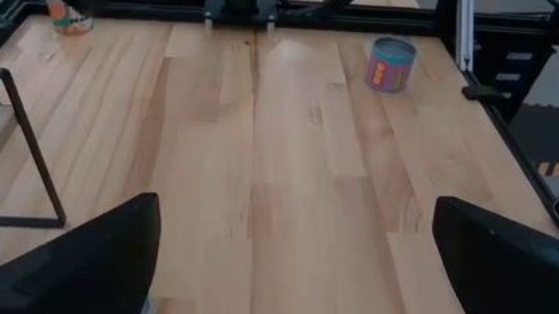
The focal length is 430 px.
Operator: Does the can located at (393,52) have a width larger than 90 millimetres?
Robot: No.
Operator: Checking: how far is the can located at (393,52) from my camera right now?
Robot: Approx. 623 millimetres.
